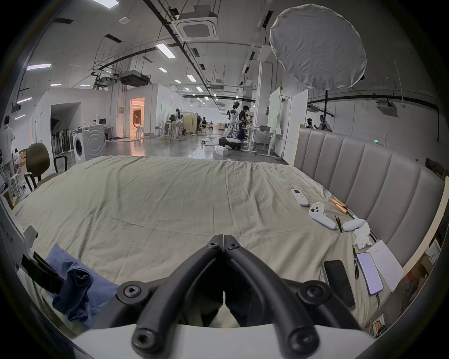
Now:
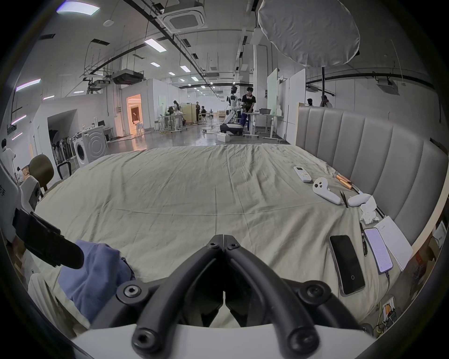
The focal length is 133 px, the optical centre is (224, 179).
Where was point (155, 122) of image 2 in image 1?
[155, 128]
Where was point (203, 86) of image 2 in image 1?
[206, 97]
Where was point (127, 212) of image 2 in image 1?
[121, 222]
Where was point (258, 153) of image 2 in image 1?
[256, 173]
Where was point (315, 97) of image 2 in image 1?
[315, 117]
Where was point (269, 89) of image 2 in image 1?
[271, 107]
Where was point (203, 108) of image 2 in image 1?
[204, 119]
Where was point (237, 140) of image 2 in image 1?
[234, 155]
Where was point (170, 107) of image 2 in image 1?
[172, 115]
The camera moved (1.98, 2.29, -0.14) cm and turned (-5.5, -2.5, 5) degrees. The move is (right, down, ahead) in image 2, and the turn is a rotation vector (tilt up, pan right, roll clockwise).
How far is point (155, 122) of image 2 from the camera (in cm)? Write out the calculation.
In image 1: (155, 128)
Lens distortion: too large to triangulate
Depth by eye: about 587.4 cm
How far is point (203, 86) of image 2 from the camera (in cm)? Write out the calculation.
In image 1: (206, 97)
Lens distortion: too large to triangulate
Depth by eye: about 605.3 cm
